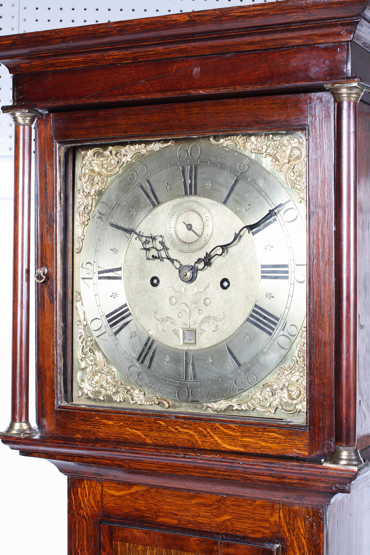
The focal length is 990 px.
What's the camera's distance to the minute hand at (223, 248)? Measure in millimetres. 1140
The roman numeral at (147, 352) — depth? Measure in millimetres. 1172
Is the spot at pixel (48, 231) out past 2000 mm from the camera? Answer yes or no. no
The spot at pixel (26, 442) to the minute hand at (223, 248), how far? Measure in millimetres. 335
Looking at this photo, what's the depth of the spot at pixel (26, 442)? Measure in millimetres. 1188
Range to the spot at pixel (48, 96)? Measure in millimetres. 1187
